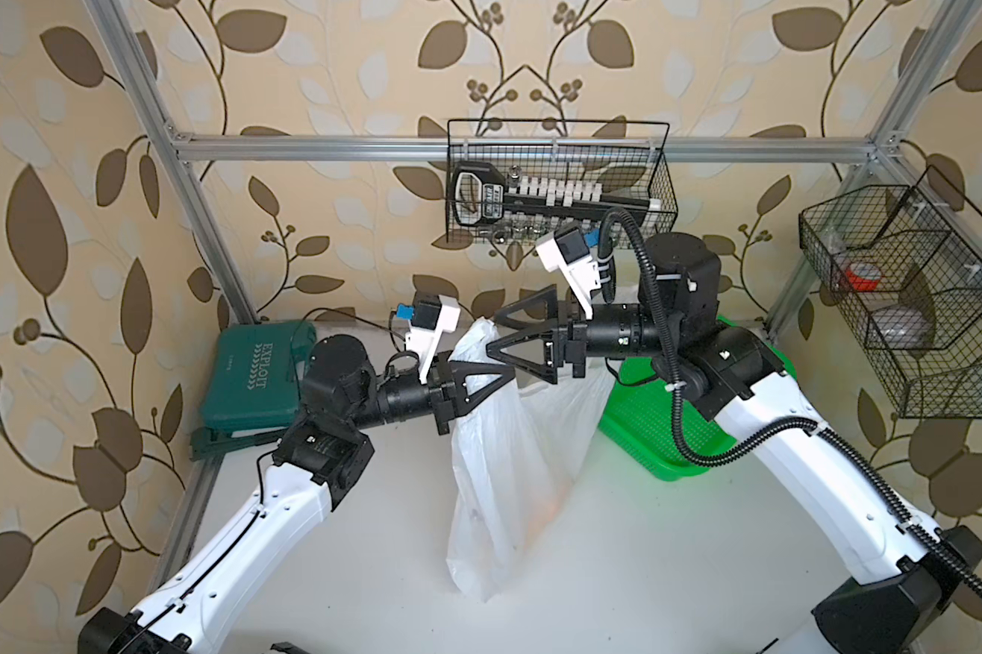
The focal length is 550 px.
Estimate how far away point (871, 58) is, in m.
0.841
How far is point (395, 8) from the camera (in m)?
0.784
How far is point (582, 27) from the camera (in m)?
0.816
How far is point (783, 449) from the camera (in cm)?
47.2
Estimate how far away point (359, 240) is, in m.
1.102
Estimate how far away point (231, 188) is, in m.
1.027
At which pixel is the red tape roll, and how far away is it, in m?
(865, 277), 0.828 m
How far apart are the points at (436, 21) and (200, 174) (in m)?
0.512
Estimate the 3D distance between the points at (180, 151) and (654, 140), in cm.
81.1
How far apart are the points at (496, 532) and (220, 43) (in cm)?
83.2
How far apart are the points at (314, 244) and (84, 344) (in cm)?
47.1
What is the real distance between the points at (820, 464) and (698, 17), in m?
0.696
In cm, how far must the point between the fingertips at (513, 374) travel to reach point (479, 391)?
4.4
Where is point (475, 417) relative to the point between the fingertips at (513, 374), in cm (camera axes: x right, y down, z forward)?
-4.3, 5.0, 1.3
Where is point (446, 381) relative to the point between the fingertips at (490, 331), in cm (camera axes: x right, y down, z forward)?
-4.7, 5.5, -2.8
